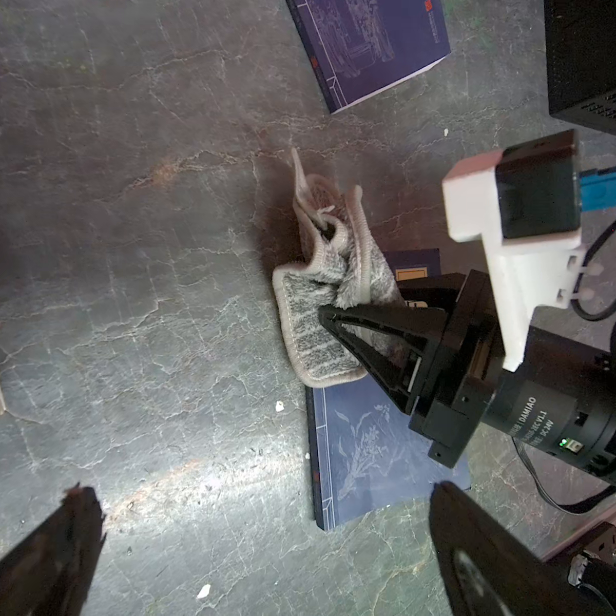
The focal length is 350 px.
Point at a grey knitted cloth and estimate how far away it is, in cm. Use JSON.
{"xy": [343, 276], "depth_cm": 19.8}
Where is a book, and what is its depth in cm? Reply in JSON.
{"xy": [374, 43], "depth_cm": 27.5}
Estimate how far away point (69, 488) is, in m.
0.186
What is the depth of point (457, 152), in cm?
33.7
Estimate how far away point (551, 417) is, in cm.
16.5
